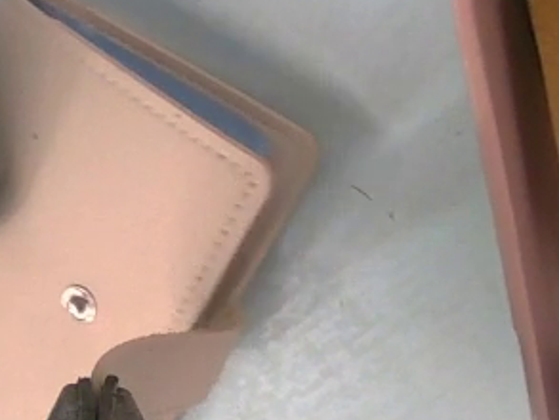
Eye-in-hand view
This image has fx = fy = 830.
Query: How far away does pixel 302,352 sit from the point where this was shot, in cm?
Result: 19.1cm from the camera.
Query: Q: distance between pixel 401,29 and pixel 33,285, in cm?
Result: That's roughly 9.5cm.
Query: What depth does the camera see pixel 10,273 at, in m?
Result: 0.186m, roughly.
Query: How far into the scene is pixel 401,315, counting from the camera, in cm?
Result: Maybe 18.1cm.
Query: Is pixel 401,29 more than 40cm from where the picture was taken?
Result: no
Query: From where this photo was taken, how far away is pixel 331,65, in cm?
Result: The depth is 17.1cm.
